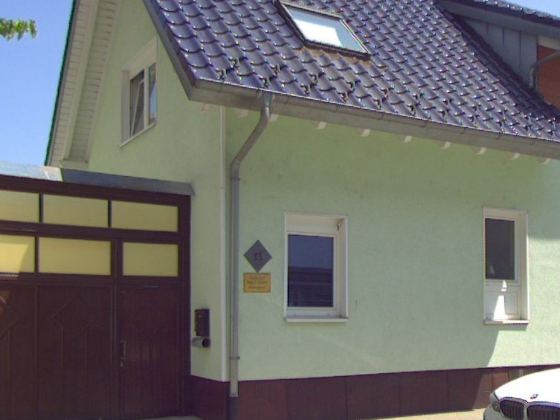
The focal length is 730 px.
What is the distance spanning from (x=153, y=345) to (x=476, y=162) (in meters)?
5.80

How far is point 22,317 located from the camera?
30.2ft

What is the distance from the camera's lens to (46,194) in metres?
9.59

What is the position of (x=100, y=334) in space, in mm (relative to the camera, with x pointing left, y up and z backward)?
(2371, -1580, -9689)

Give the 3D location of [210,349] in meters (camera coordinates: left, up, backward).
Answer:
(0.91, -1.76, -9.50)

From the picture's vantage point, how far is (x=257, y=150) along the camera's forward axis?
9.92m

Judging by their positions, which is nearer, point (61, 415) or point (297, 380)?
point (61, 415)

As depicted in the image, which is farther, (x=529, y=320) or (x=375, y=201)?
(x=529, y=320)

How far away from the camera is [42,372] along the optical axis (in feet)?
30.3

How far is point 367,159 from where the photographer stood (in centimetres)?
1078

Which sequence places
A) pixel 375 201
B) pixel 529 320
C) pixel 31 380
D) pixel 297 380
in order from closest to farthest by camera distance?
pixel 31 380 < pixel 297 380 < pixel 375 201 < pixel 529 320

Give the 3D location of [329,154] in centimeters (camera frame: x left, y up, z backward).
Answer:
(-72, 73, -1049)

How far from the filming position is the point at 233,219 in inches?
379

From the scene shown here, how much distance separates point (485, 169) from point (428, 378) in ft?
11.3

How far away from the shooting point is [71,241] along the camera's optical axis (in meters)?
9.65

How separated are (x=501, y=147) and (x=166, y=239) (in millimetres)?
5295

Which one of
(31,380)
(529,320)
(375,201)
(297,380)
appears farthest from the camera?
(529,320)

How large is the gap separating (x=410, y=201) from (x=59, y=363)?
5502 millimetres

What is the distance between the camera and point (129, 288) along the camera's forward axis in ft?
32.8

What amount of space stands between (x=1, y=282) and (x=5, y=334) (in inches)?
24.1

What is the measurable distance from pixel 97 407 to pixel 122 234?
2.23 m

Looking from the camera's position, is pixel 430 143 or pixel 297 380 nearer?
pixel 297 380

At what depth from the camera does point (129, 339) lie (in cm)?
991
